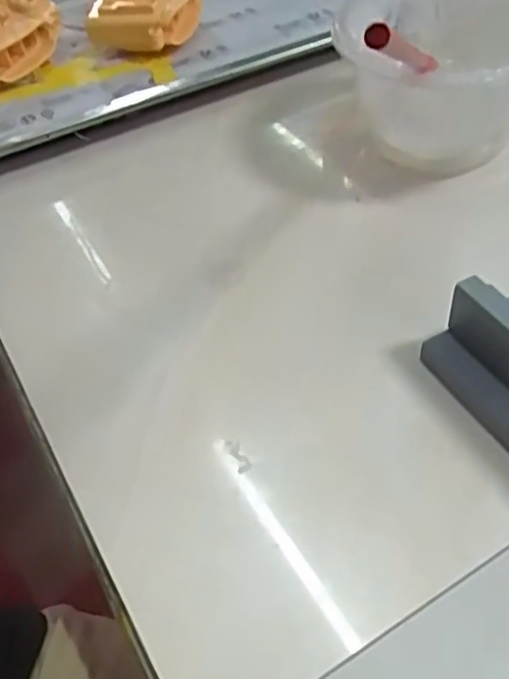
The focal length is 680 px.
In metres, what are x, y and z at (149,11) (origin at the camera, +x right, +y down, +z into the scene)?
(-0.069, -0.216, 0.453)

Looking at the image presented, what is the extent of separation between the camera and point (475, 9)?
14.67 inches

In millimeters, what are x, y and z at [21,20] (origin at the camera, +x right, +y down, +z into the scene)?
(-158, -216, 467)

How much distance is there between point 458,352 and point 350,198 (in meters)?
0.119

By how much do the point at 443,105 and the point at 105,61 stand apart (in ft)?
0.837

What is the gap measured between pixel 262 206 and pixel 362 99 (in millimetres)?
76

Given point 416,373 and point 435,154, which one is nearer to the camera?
point 416,373

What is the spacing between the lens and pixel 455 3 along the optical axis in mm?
376

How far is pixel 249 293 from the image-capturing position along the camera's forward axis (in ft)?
1.064

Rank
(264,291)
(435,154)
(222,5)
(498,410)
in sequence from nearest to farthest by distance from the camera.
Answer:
(498,410), (264,291), (435,154), (222,5)

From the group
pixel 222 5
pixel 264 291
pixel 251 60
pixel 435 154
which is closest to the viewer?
pixel 264 291

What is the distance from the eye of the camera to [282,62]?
0.429 meters

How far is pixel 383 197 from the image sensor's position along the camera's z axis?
1.162 ft

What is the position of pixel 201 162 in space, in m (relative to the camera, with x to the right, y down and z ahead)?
(-0.031, -0.104, 0.401)

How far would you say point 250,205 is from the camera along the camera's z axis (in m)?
0.362

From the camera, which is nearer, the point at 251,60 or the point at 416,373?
the point at 416,373

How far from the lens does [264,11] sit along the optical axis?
19.52 inches

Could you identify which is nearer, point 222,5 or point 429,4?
point 429,4

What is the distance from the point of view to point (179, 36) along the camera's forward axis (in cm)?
46.2

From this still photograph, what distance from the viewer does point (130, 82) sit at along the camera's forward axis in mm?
445

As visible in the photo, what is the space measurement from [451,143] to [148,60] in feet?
0.734

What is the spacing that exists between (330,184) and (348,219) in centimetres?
2.7

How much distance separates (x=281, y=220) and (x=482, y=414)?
14.8 centimetres
